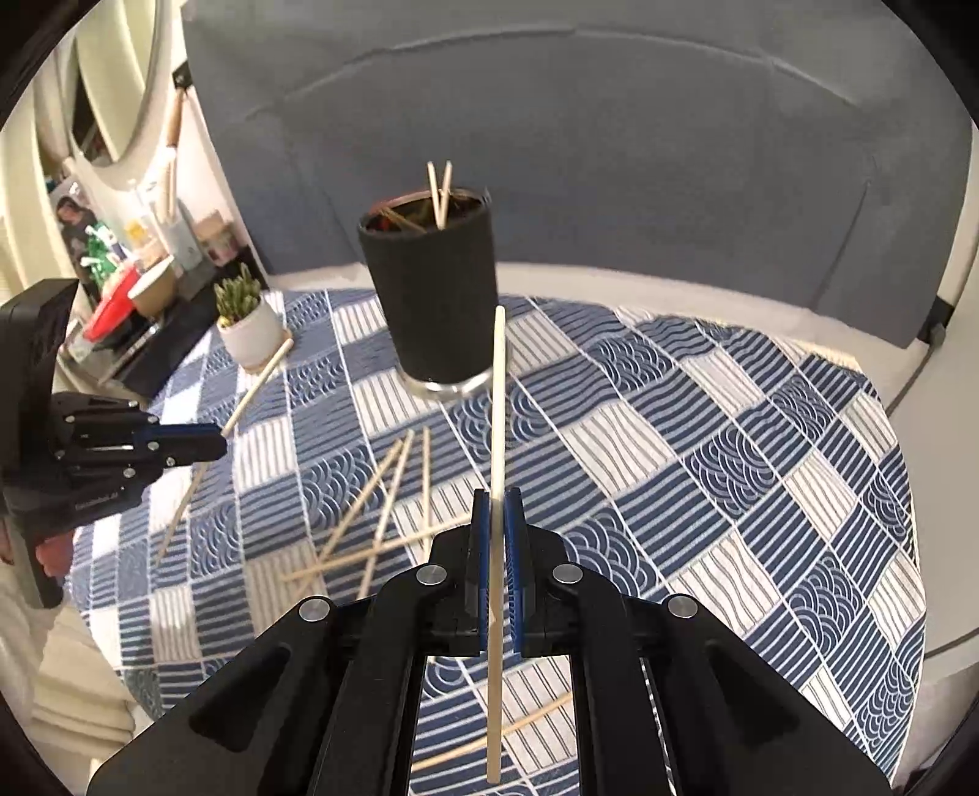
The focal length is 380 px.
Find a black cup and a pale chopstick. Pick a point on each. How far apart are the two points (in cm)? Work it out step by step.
Black cup: at (433, 277), depth ≈ 26.0 cm
Pale chopstick: at (409, 438), depth ≈ 32.4 cm
Offset across the image ≈ 12.4 cm
Depth offset = 32.4 - 26.0 = 6.4 cm
Straight-line distance = sqrt(offset across the image^2 + depth offset^2) = sqrt(12.4^2 + 6.4^2) = 14.0 cm
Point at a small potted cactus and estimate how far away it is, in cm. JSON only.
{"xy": [249, 327], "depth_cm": 36.9}
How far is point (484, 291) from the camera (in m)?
0.29
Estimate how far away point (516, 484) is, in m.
0.29
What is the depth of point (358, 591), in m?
0.24
